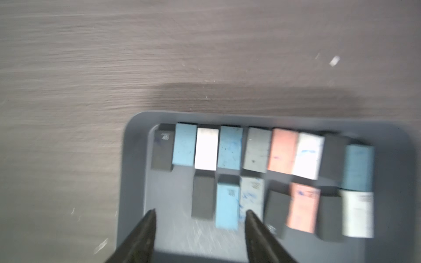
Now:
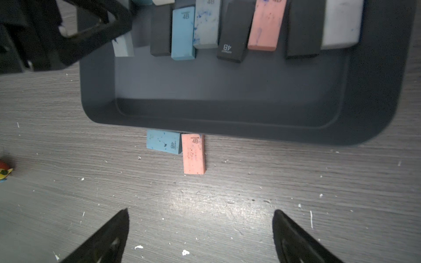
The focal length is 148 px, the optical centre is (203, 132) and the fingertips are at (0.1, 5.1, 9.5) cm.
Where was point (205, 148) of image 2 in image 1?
out of view
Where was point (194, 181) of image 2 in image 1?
out of view
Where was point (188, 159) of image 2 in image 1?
out of view
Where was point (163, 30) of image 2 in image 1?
[206, 199]
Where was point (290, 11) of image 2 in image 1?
[321, 207]
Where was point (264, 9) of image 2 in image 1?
[301, 201]
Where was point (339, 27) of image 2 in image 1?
[358, 225]
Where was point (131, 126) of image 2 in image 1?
out of view
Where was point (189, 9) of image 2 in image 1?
[235, 188]
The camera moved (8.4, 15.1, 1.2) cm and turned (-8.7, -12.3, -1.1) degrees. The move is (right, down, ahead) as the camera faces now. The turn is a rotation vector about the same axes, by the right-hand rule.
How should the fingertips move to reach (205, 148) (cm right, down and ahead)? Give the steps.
In image 1: out of view, so can't triangulate
Depth by eye: about 17.1 cm
Right of the camera: about 0.2 cm
Down from the camera: about 1.7 cm
From the fingertips = (right, down, depth) - fingertips = (0.2, 1.7, 17.1) - (0.1, 5.1, 9.5) = (0.1, -3.4, 7.6) cm
Between the fingers? no
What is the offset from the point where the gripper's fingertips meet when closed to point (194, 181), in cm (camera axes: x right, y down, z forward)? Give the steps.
In image 1: out of view, so can't triangulate
Depth by eye: about 17.9 cm
Right of the camera: about -1.2 cm
Down from the camera: about 5.6 cm
From the fingertips = (right, down, depth) - fingertips = (-1.2, 5.6, 17.9) - (0.1, 5.1, 9.5) = (-1.3, 0.5, 8.4) cm
Between the fingers? no
